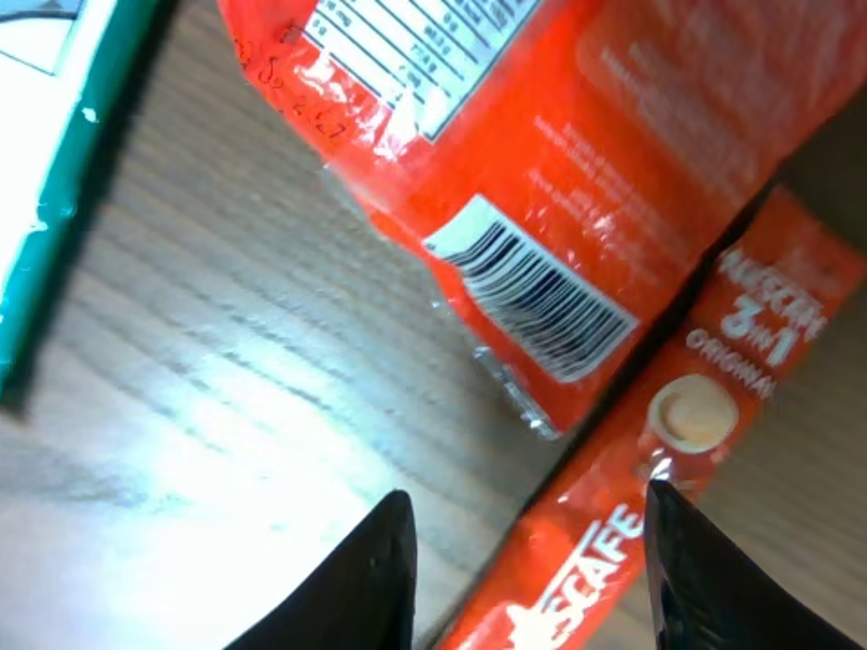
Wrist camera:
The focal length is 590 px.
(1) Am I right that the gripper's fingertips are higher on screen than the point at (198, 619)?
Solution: Yes.
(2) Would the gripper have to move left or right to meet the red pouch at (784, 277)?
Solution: Right, that's it.
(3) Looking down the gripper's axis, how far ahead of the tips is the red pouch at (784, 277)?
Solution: It's 4.9cm.
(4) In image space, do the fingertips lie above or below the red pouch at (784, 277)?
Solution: The fingertips appear below the red pouch at (784, 277) in the picture.
